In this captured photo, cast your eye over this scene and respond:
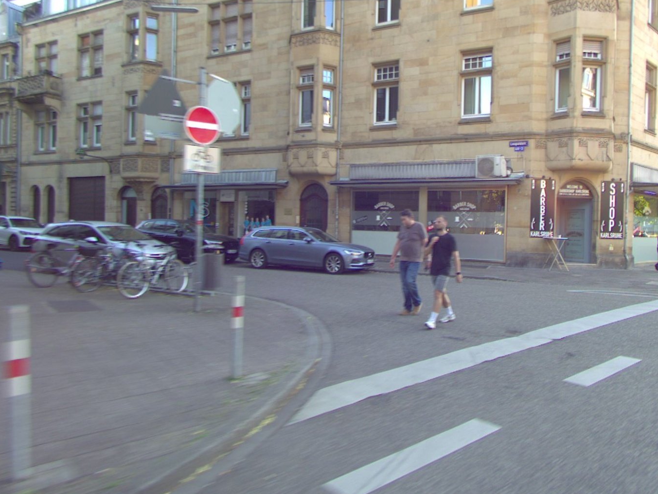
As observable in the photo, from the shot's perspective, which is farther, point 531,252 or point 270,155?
point 270,155

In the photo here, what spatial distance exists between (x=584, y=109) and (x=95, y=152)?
962 inches

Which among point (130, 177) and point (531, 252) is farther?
point (130, 177)

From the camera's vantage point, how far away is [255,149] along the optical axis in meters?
22.0

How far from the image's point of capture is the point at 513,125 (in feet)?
54.5

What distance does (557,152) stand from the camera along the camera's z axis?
1683 cm

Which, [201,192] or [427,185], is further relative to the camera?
[201,192]

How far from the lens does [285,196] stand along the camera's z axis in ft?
69.9

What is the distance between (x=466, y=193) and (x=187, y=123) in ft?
51.9

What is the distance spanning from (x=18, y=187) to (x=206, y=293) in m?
26.9

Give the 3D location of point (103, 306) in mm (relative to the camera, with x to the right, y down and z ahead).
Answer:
(-3698, 941, 8163)

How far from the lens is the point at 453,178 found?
16.7 meters

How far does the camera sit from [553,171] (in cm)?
1688

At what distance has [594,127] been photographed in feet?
51.3

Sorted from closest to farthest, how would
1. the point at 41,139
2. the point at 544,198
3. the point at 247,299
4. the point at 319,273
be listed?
the point at 247,299 < the point at 319,273 < the point at 544,198 < the point at 41,139

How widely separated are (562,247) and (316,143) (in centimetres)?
1042

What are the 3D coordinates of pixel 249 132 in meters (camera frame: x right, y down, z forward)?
(-3.65, -5.07, 22.16)

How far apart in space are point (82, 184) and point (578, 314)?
27396mm

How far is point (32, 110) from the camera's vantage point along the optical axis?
29.9 meters

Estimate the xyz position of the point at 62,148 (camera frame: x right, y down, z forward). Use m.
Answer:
(-15.44, -5.55, 28.60)

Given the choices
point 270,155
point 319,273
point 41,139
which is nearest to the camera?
point 319,273

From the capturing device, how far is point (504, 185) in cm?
1686

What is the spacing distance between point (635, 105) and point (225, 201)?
1760 cm
